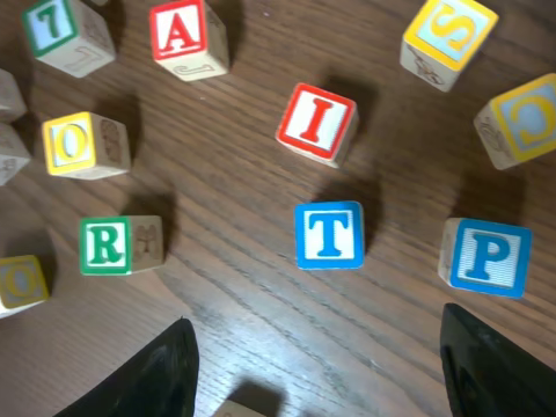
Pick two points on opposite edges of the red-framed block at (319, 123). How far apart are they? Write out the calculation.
Actual size ~ 3.1 cm
Edges: (306, 155), (332, 93)
Apparent size = sqrt((332 - 306)**2 + (155 - 93)**2) = 67 px
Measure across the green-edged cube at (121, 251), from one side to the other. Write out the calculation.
Actual size ~ 2.9 cm
Edges: (121, 217), (121, 275)
Apparent size = 275 - 217 = 58 px
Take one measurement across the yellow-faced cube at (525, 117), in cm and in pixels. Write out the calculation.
Actual size ~ 3.0 cm
Edges: (513, 89), (542, 155)
Apparent size = sqrt((542 - 513)**2 + (155 - 89)**2) = 72 px
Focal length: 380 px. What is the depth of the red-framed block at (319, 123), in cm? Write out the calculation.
Depth = focal length * actual size / apparent size = 380 * 3.1 / 67 = 17.6 cm
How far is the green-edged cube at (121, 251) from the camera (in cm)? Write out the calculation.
Depth = focal length * actual size / apparent size = 380 * 2.9 / 58 = 19.0 cm
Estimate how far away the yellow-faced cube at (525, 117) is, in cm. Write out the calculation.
Depth = focal length * actual size / apparent size = 380 * 3.0 / 72 = 15.8 cm
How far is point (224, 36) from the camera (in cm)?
21.0
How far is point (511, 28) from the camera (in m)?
0.19
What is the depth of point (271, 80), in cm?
20.9
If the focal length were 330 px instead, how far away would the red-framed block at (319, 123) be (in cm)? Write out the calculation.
Depth = focal length * actual size / apparent size = 330 * 3.1 / 67 = 15.3 cm
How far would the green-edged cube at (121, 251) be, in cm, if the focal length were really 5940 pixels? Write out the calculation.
Depth = focal length * actual size / apparent size = 5940 * 2.9 / 58 = 297.0 cm
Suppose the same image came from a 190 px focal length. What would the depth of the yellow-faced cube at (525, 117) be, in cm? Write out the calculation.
Depth = focal length * actual size / apparent size = 190 * 3.0 / 72 = 7.9 cm
